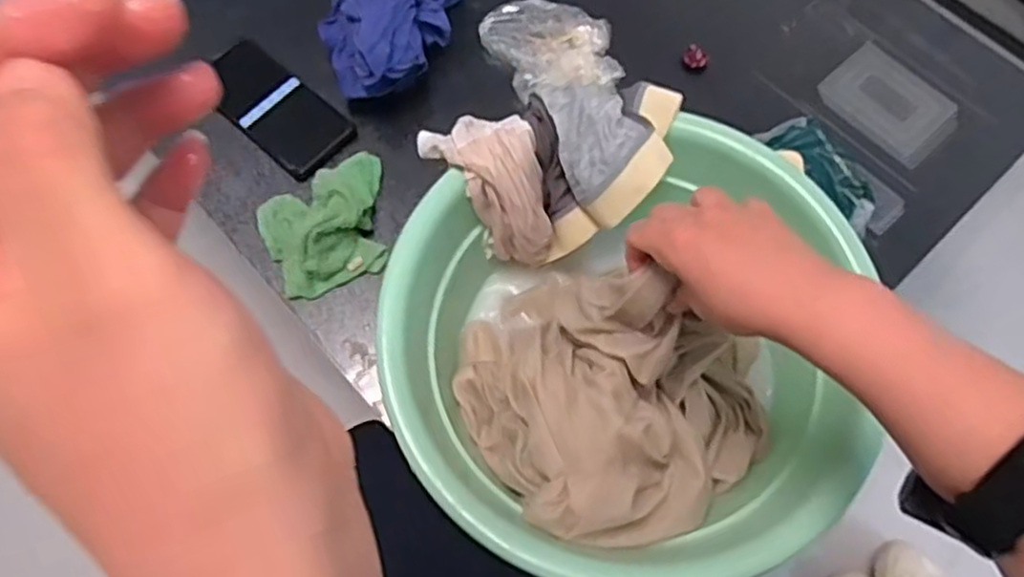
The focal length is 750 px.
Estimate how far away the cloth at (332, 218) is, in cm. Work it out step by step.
Edges: (256, 225), (383, 172)
Physical size across the view ~ 12.2 cm
Size in pixels = sqrt((383 - 256)**2 + (225 - 172)**2) = 138 px
Distance = focal length * physical size / size in pixels = 750 * 12.2 / 138 = 66.3 cm
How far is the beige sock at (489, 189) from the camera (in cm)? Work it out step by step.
Edges: (510, 116), (509, 261)
Physical size across the view ~ 11.5 cm
Size in pixels = sqrt((510 - 509)**2 + (261 - 116)**2) = 145 px
Distance = focal length * physical size / size in pixels = 750 * 11.5 / 145 = 59.5 cm
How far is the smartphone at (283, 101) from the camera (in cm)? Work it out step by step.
Edges: (216, 58), (331, 157)
Physical size across the view ~ 14.9 cm
Size in pixels = sqrt((331 - 216)**2 + (157 - 58)**2) = 152 px
Distance = focal length * physical size / size in pixels = 750 * 14.9 / 152 = 73.5 cm
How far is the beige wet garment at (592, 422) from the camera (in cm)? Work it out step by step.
Edges: (459, 408), (763, 408)
Physical size across the view ~ 21.1 cm
Size in pixels = 763 - 459 = 304 px
Distance = focal length * physical size / size in pixels = 750 * 21.1 / 304 = 52.1 cm
